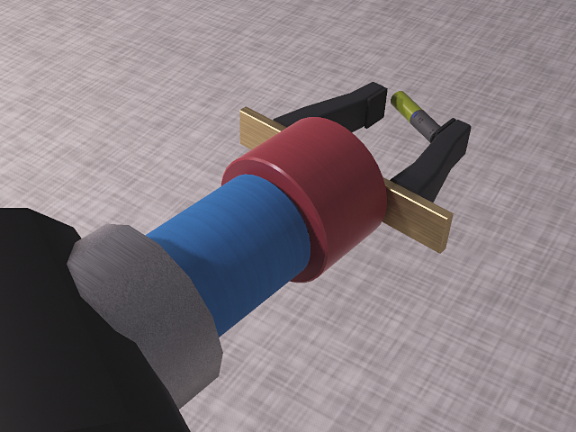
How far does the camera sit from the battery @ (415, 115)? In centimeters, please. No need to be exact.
44
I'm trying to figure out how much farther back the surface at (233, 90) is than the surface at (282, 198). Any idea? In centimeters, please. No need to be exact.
67
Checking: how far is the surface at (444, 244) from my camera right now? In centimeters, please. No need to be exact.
38
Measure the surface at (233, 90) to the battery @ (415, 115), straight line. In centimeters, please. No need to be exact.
61
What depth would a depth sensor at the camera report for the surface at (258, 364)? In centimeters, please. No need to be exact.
70
